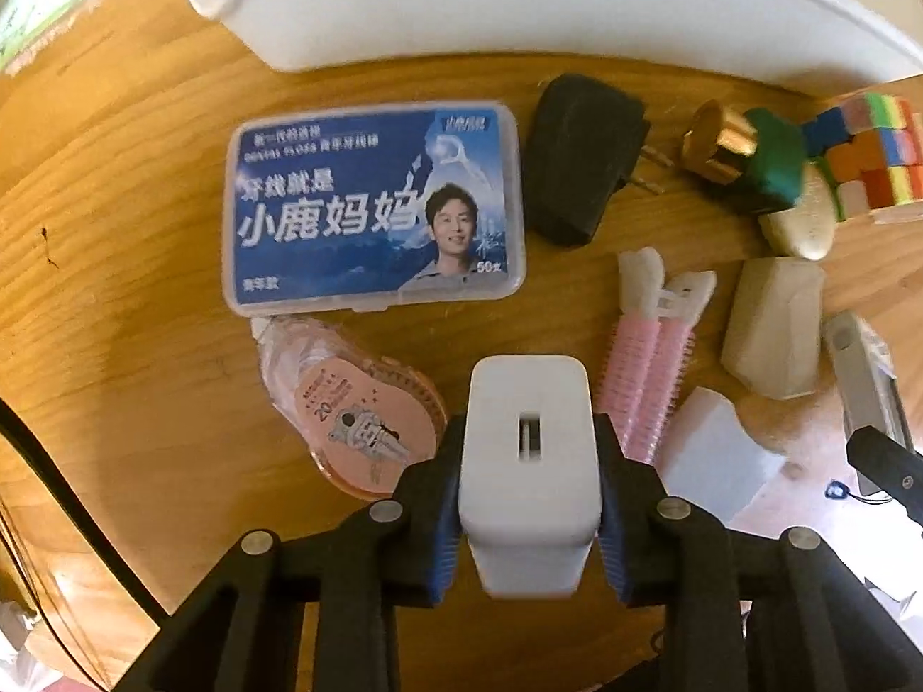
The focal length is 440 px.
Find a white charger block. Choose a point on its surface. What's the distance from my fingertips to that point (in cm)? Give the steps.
Where the fingertips would meet: pixel (525, 429), depth ≈ 13.1 cm
White charger block: pixel (526, 466), depth ≈ 9.7 cm
Forward = object depth - fingertip depth = 9.7 - 13.1 = -3.4 cm
Right of the fingertips ≈ 0.0 cm
Down from the fingertips ≈ 0.0 cm
Distance = √(forward² + right² + down²) = √((-3.4)² + 0.0² + 0.0²) = 3.4 cm
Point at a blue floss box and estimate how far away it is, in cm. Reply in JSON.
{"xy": [374, 211], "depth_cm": 11.9}
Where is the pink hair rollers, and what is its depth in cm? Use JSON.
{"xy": [647, 367], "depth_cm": 16.2}
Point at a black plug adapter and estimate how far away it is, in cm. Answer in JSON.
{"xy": [583, 169], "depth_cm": 14.7}
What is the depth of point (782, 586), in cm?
5.8
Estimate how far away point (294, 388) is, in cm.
12.5
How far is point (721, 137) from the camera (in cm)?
15.3
